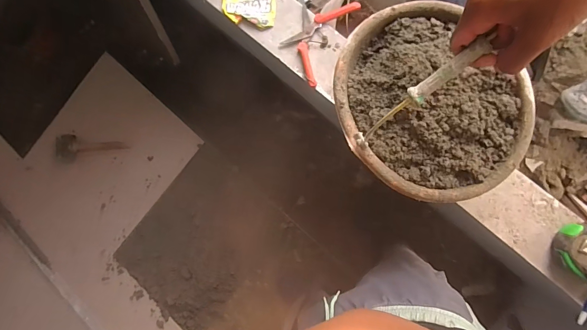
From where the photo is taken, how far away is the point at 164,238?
1279 mm

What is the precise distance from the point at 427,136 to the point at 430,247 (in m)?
0.751

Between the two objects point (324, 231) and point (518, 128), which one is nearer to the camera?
point (518, 128)

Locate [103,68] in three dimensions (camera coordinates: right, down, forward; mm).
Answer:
(-757, -384, 1354)

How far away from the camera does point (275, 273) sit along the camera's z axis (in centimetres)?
124.4

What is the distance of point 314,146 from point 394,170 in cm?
80.4

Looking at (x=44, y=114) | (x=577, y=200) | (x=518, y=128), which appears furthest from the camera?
(x=44, y=114)

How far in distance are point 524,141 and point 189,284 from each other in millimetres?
1157

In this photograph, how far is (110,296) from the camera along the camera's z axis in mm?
1270

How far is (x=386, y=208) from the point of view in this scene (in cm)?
117.1

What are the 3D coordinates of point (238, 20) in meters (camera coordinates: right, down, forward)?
(-0.120, -0.316, 0.736)

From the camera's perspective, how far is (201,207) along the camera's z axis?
1271mm

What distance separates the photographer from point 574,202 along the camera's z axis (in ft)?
3.301

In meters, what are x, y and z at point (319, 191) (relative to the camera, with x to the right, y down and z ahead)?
(0.099, 0.101, 1.268)

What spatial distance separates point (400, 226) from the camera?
3.718 feet

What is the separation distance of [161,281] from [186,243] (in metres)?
0.167

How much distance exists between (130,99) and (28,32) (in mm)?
598

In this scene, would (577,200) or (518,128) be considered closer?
(518,128)

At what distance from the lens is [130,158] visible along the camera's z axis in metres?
1.341

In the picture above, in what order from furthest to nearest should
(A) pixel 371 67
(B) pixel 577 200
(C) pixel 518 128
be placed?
(B) pixel 577 200
(A) pixel 371 67
(C) pixel 518 128

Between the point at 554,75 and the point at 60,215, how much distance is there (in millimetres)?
1746

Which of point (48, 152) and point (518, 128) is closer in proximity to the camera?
point (518, 128)

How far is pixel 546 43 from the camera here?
0.248 m
